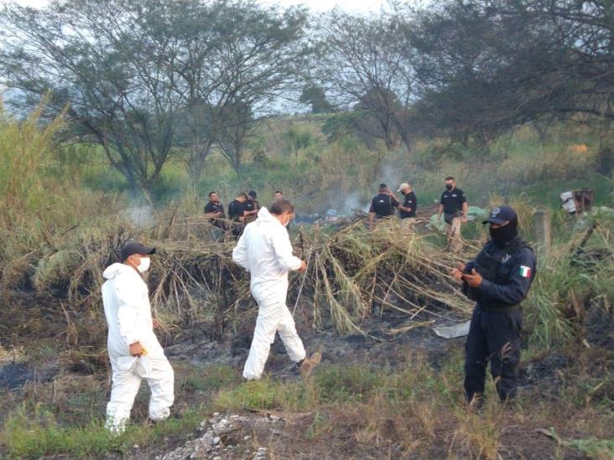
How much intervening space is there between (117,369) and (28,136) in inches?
352

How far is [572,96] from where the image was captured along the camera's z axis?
1798cm

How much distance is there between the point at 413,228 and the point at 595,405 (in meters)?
4.66

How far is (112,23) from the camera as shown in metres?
23.0

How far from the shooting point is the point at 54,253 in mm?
11344

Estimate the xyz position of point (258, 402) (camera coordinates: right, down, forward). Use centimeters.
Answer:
(-36, 130, 583)

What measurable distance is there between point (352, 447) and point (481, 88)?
1509cm

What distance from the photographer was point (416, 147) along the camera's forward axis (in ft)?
91.2

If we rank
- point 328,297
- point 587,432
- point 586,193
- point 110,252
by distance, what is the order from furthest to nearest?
1. point 586,193
2. point 110,252
3. point 328,297
4. point 587,432

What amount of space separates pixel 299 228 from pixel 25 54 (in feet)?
52.9

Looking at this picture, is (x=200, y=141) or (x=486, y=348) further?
(x=200, y=141)

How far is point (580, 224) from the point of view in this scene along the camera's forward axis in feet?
28.9

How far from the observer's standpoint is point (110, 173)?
81.0 ft

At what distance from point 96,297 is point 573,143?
16.7m

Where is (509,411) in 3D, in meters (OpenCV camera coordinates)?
(1.37, 1.23, 5.25)

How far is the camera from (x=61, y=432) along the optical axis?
5.77 m

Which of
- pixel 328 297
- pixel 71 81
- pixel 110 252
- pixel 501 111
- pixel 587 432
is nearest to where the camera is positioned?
pixel 587 432

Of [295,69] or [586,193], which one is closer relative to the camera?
[586,193]

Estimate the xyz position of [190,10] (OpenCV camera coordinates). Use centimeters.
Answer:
(-351, -663, 2338)

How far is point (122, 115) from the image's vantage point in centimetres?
2397

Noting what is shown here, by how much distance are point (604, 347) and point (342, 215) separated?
1709cm

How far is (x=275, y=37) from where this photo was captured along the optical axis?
24250 millimetres

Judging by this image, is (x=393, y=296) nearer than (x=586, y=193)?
Yes
